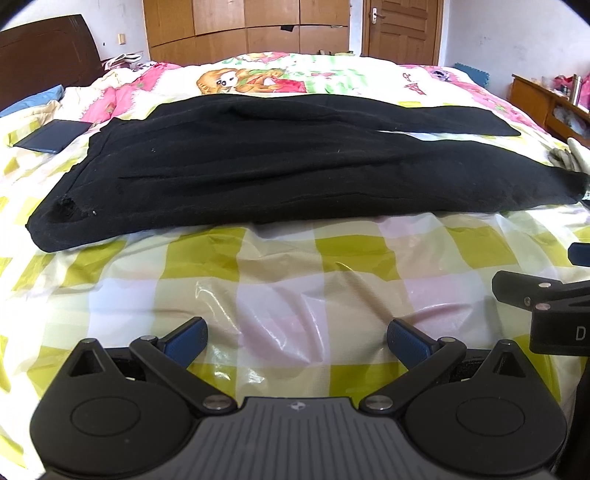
Find out if point (137,295) is farther than 0.2 m from the camera

no

Point (266,349) vs point (398,267), which is nearer the lens?

point (266,349)

How far is point (476,170) from where the picture was taken in m?

0.291

Is point (197,178) or point (284,68) the nearer one?

point (197,178)

Give me the depth of point (343,390). Give it in m.

0.122

how far apart point (137,295) and point (476,170)
Give it in m.

0.390

